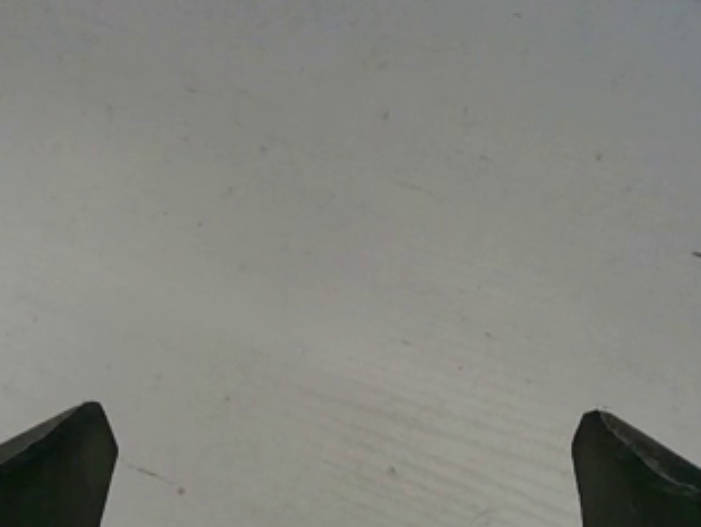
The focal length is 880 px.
Give me the difference in range between the surface at column 510, row 315 and the surface at column 94, row 443, the first being farther.
a. 0.098 m
b. 0.162 m
Answer:
b
What's the 3D distance the surface at column 344, row 378 to the surface at column 443, row 333?
a. 0.038 m
b. 0.082 m
Answer:
a
How far off is the surface at column 699, row 358 from whoever took this picture?
a. 1.960 m
b. 0.558 m
c. 0.298 m
d. 1.046 m
Answer:
c
Which is closer to the camera if you compare the surface at column 594, row 389 and the surface at column 43, row 179?
a. the surface at column 594, row 389
b. the surface at column 43, row 179
Answer:
a
Say the depth of the surface at column 443, row 333.
a. 0.078 m
b. 0.614 m
c. 0.308 m
d. 0.155 m
Answer:
c
